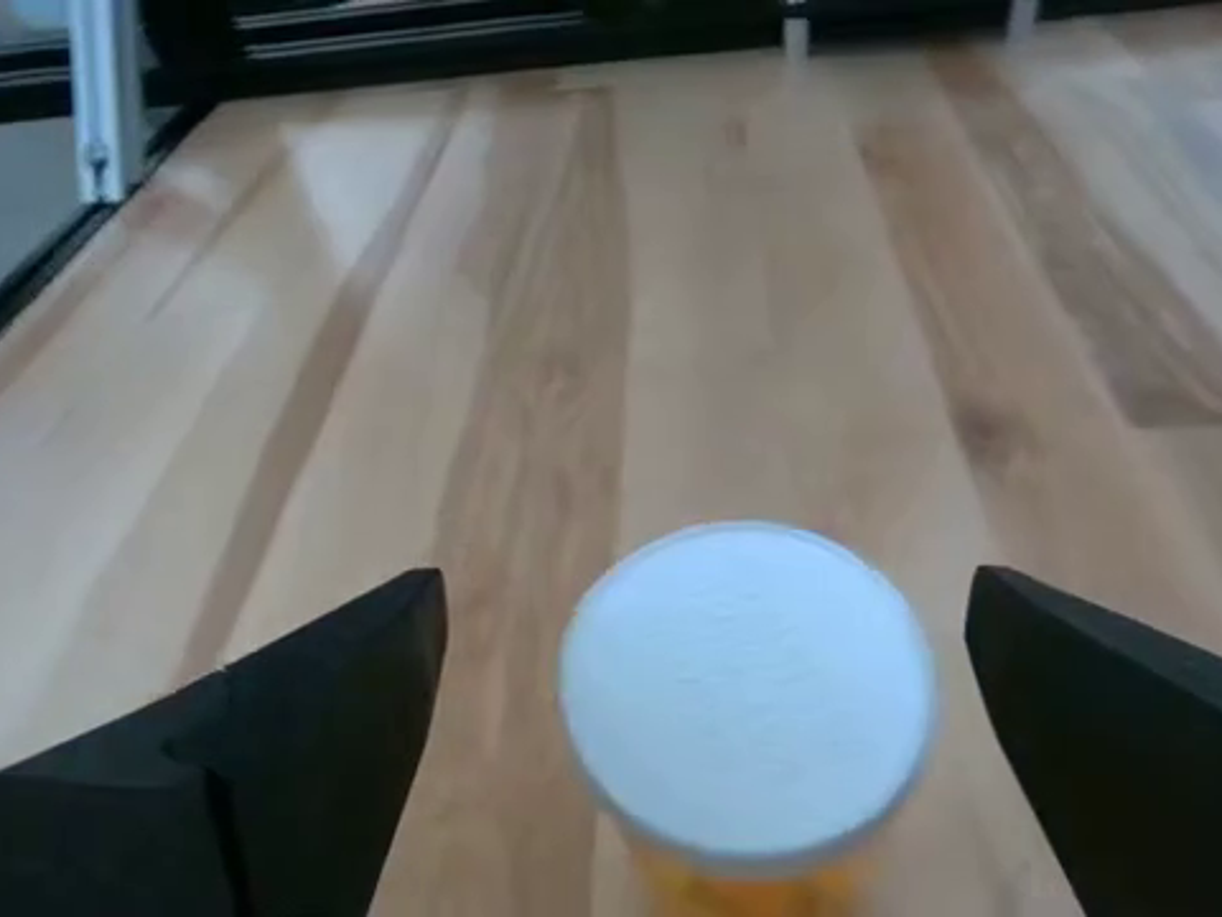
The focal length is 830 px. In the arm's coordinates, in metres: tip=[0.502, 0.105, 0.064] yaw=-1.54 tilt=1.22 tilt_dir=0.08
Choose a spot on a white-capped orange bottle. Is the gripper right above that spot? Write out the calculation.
White-capped orange bottle: pixel (744, 650)
Where the gripper would land: (714, 601)
Offset right in the image ≈ 0.003 m
Offset up in the image ≈ -0.010 m
Image right, in the arm's axes = (cos(yaw), sin(yaw)) = (cos(-1.54), sin(-1.54)) = (0.031, -1.000)
Image up, in the arm's axes = (-sin(yaw), cos(yaw)) = (1.000, 0.031)
Move = offset right · image right + offset up · image up = 0.003 · (0.031, -1.000) + (-0.010) · (1.000, 0.031) = (-0.010, -0.003) m
New position = tip + move = (0.502, 0.105) + (-0.010, -0.003) = (0.492, 0.102) m
Distance to move = √((-0.010)² + (-0.003)²) = 0.010 m
Lined up (within 0.02 m)? 0.010 < 0.02, so yes
